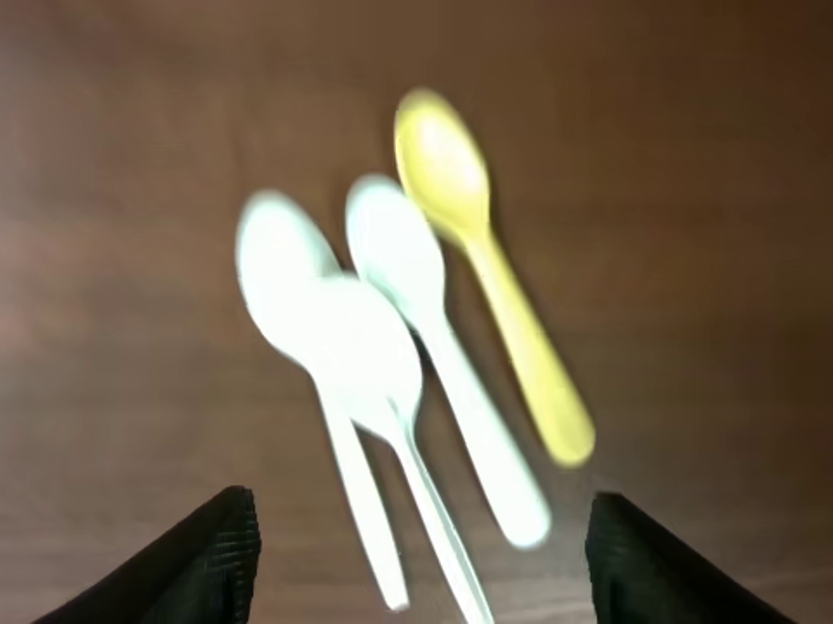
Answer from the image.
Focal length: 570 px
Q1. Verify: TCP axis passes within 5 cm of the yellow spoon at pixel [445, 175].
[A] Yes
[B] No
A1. [A] Yes

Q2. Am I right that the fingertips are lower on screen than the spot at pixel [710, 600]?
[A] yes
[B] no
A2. [B] no

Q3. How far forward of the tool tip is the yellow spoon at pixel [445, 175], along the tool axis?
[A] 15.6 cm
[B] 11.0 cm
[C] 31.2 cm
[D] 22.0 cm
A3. [A] 15.6 cm

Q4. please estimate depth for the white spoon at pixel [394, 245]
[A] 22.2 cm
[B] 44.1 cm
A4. [A] 22.2 cm

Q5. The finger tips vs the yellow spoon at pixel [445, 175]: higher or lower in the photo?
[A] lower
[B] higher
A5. [A] lower

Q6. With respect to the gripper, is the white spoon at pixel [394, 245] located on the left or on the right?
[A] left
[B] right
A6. [A] left

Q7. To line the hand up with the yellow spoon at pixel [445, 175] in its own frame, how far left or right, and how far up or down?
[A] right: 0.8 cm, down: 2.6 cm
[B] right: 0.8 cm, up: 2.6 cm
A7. [B] right: 0.8 cm, up: 2.6 cm

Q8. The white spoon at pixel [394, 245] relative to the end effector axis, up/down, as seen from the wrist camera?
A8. Up: 0.2 cm.

